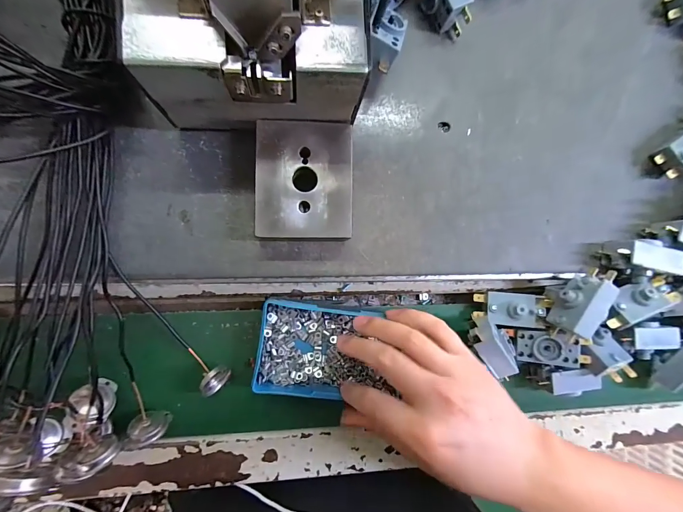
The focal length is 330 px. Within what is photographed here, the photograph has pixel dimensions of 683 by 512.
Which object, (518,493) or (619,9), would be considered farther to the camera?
(619,9)

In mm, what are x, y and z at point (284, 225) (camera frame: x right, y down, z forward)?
(-39, -21, 226)

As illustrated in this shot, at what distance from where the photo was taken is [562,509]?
0.201 m

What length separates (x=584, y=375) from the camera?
0.913 ft

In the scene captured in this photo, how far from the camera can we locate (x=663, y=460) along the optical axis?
23.07 inches

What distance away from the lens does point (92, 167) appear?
0.221 m

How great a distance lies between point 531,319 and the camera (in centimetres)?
27.8

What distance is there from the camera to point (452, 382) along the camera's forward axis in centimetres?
21.2

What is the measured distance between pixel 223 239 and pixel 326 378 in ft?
0.452

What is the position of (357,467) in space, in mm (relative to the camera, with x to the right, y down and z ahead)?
(14, 179, 280)

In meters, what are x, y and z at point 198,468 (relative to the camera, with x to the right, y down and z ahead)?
(-0.114, 0.170, 0.265)

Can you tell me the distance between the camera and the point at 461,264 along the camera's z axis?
0.880 feet

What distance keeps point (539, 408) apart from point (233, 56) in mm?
362

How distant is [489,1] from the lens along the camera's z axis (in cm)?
27.8

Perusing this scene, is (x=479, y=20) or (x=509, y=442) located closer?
(x=509, y=442)

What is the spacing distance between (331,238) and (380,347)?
0.083 metres

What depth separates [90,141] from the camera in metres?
0.220

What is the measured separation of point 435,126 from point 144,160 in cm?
22.3

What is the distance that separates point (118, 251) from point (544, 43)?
1.236ft

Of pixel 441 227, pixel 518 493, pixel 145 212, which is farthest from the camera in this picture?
pixel 441 227

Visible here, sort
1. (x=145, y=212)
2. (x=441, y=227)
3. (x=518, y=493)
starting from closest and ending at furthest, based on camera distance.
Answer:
(x=518, y=493) → (x=145, y=212) → (x=441, y=227)

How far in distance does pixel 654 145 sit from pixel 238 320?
390 millimetres

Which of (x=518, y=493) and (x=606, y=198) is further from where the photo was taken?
(x=606, y=198)
